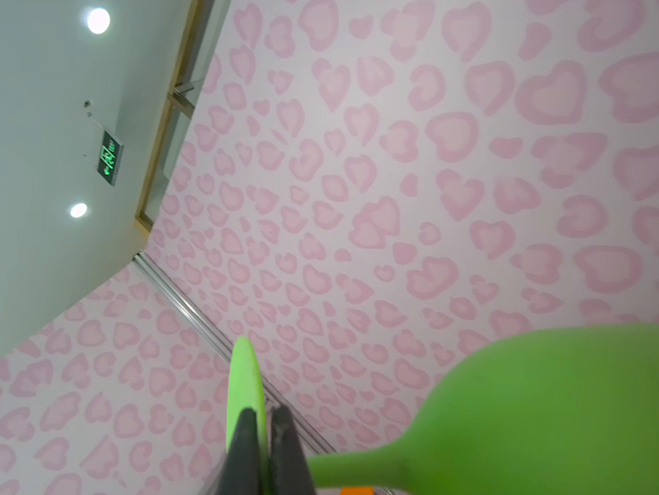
* **farther from lens, the spot at pixel (300, 374) or the spot at pixel (16, 225):** the spot at pixel (16, 225)
* **the spot at pixel (655, 91) distance to camera:** 471 millimetres
* **the spot at pixel (28, 389) depth estimate:** 720 millimetres
* **relative depth the spot at pixel (39, 446) wrt the spot at pixel (228, 493):** 625 millimetres
* **the spot at pixel (328, 434) observed depth:** 1031 millimetres
